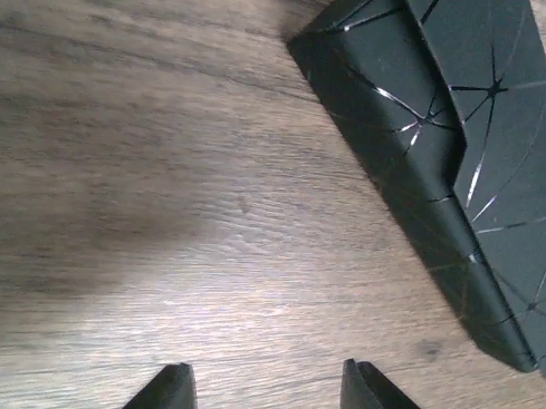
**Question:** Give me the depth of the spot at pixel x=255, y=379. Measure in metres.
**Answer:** 0.147

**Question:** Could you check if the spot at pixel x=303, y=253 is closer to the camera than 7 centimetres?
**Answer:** No.

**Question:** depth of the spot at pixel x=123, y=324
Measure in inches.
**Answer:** 4.8

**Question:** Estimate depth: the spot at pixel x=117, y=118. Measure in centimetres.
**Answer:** 11.1

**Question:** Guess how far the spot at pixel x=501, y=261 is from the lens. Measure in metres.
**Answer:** 0.139

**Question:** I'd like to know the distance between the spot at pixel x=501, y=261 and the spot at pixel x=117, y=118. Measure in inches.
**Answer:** 4.8

